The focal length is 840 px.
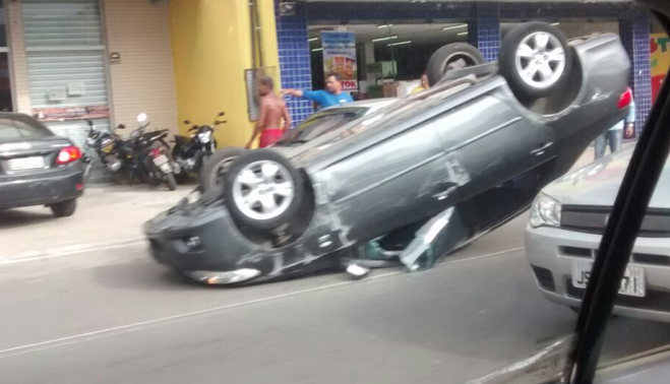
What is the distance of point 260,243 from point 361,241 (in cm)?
83

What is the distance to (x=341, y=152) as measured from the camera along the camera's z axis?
6.80 metres

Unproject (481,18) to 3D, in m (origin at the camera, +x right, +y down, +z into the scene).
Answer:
(2.84, -3.36, 16.19)

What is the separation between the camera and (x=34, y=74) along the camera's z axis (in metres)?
14.4

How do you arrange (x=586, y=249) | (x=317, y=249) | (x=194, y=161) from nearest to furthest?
1. (x=586, y=249)
2. (x=317, y=249)
3. (x=194, y=161)

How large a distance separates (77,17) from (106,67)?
99 cm

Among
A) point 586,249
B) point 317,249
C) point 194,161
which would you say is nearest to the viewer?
point 586,249

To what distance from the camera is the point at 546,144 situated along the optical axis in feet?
23.2

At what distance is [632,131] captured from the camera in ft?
29.6

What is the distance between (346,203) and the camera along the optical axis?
6.70 m

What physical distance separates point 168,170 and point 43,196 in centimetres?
329

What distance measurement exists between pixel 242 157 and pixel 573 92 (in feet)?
9.58

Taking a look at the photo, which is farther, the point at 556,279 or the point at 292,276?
the point at 292,276

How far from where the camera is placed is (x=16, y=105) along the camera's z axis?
14.3 metres

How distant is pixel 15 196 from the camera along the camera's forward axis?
9.95 meters

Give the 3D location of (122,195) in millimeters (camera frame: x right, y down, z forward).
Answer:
(-3409, 57, 13406)

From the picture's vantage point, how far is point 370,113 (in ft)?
26.7

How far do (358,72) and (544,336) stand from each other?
39.1ft

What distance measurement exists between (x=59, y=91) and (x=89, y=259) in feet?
21.9

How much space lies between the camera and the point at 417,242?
7.18m

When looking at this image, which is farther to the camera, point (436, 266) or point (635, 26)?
point (635, 26)

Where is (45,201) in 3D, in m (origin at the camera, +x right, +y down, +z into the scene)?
(-3.57, 0.12, 10.30)
